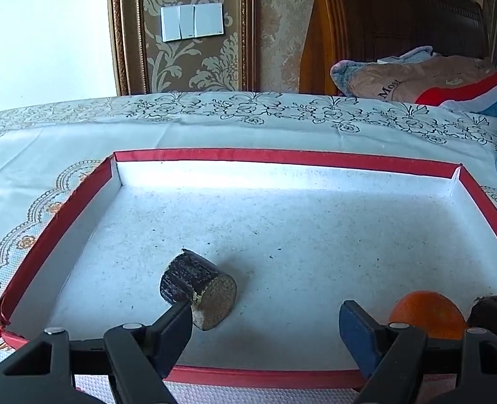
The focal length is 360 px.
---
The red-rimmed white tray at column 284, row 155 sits thirty centimetres from the camera.
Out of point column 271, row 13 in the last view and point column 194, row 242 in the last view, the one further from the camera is point column 271, row 13 in the last view.
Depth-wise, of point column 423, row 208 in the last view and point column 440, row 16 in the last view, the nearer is point column 423, row 208 in the last view.
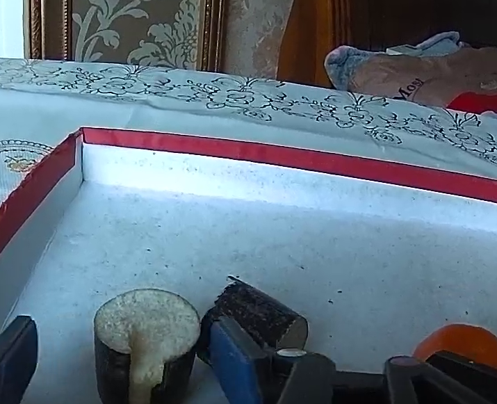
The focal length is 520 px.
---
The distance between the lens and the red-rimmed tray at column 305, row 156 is thirty centimetres.
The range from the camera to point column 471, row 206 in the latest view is thirty-two centimetres.
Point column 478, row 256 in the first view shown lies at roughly twenty-three centimetres from the camera.
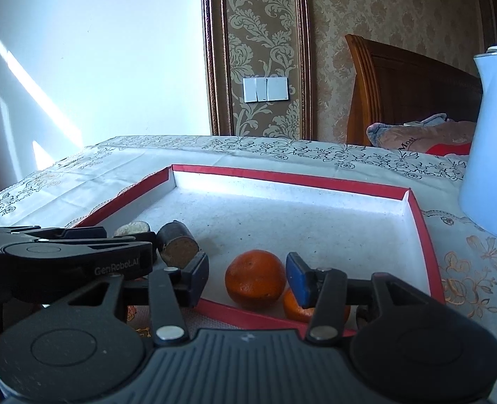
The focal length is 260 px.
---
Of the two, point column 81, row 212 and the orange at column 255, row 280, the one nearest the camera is the orange at column 255, row 280.
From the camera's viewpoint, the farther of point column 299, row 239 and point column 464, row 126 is point column 464, row 126.
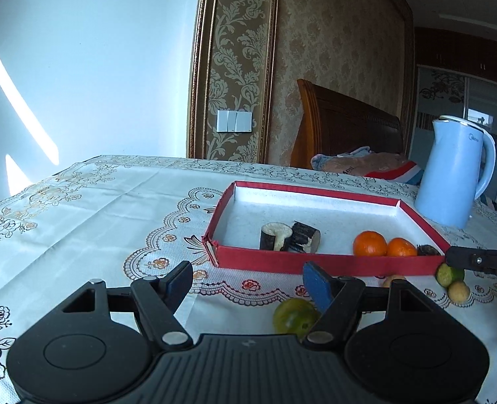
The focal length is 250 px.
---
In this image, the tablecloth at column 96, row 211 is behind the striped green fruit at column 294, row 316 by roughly seventeen centimetres.
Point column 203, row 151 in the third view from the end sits thirty centimetres from the camera.
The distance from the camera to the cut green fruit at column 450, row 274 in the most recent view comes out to twenty-two centimetres.
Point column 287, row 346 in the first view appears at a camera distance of eighteen centimetres.
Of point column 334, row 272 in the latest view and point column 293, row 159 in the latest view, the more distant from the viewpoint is point column 293, row 159 in the latest view.
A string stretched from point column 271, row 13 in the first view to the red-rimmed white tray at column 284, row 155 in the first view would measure ninety-one centimetres.
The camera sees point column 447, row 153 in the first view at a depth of thirty-nine centimetres.
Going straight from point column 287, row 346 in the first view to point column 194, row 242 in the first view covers eleven centimetres.
